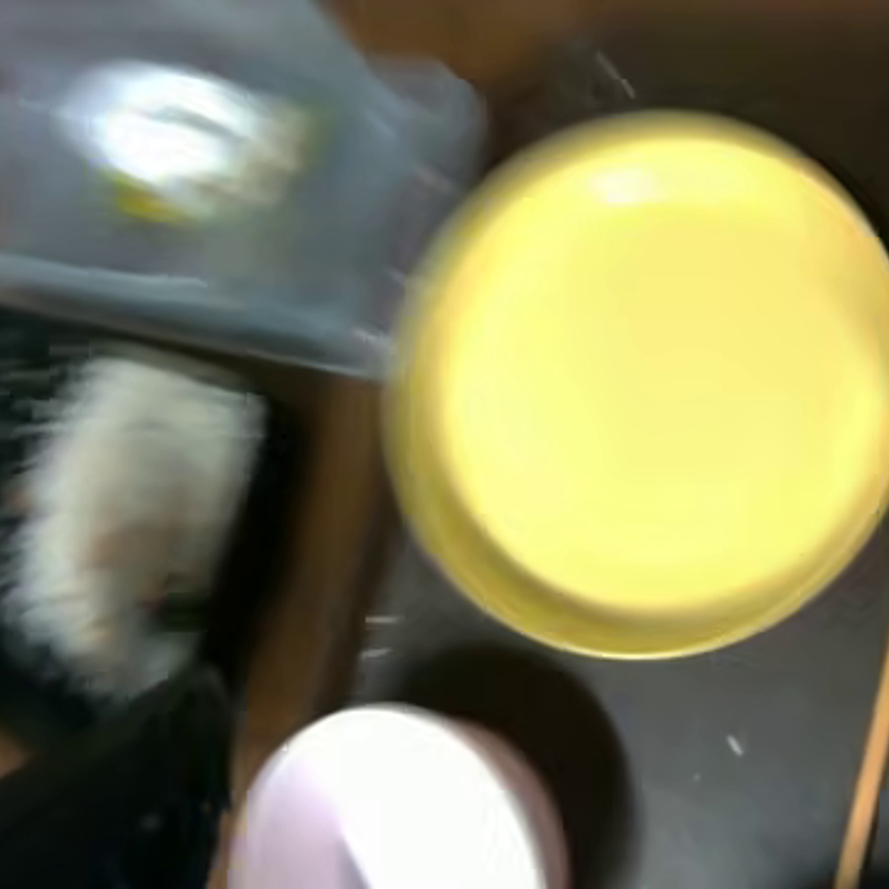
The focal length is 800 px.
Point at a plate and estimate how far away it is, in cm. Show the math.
Position in the image: (650, 383)
Endpoints: (653, 112), (653, 658)
Apparent size = 658 - 112 = 546 px
Actual size ≈ 19.8 cm
Distance = focal length * actual size / apparent size = 800 * 19.8 / 546 = 29.0 cm
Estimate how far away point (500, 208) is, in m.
0.311
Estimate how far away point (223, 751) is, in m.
0.095
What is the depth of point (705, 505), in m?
0.275
